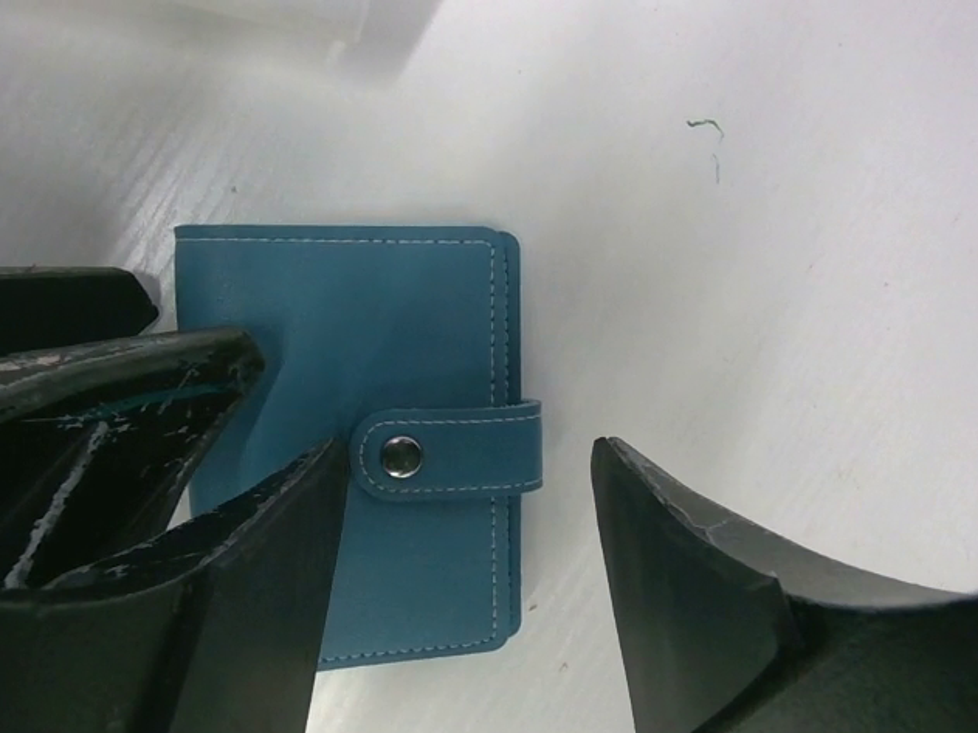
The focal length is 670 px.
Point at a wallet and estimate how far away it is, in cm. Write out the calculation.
Location: (374, 309)
Edges: (349, 227), (380, 661)
Apparent span = sqrt((380 - 349)^2 + (661 - 227)^2) = 435 px
Actual span ≈ 10.5 cm
Depth = focal length * actual span / apparent span = 670 * 10.5 / 435 = 16.2 cm
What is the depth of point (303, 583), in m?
0.112
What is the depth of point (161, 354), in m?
0.113
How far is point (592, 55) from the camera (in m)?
0.167
